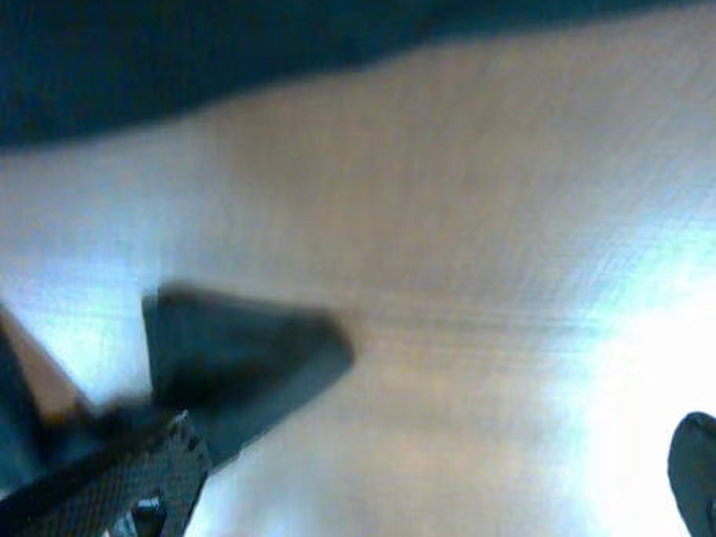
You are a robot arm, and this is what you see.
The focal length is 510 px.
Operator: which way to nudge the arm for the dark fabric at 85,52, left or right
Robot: Left
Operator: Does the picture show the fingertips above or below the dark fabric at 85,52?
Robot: Below
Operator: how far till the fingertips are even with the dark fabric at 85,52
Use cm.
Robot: 17.9 cm
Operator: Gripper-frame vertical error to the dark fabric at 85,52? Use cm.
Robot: Up by 5.8 cm
